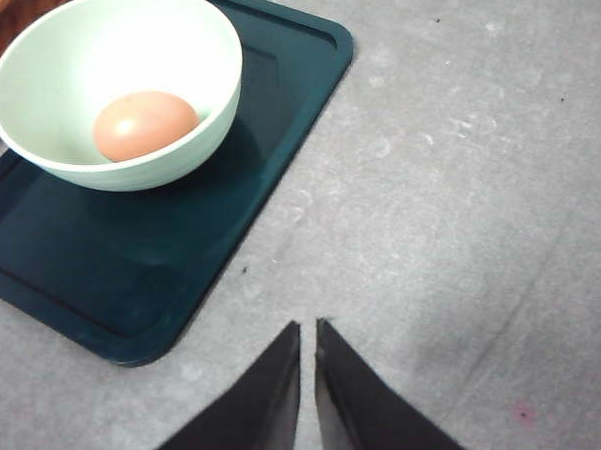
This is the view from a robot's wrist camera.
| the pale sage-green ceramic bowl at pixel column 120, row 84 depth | 12 inches |
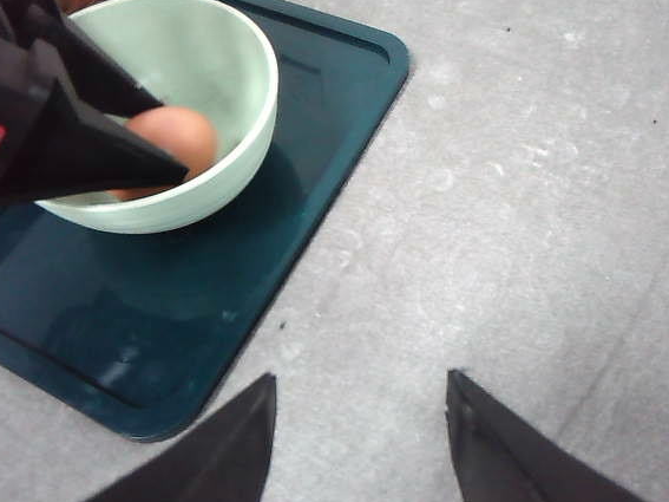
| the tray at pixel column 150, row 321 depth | 10 inches |
